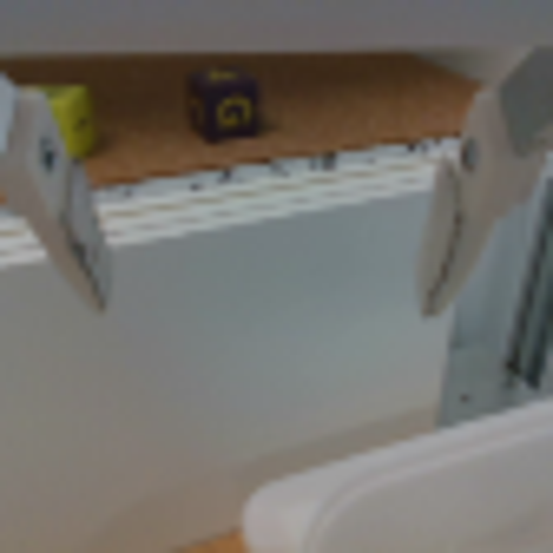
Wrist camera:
the purple block z-depth	0.415 meters
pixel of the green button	Not in view
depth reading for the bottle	Bottle not found
the cork shelf seen at [299, 128] camera range	0.452 meters
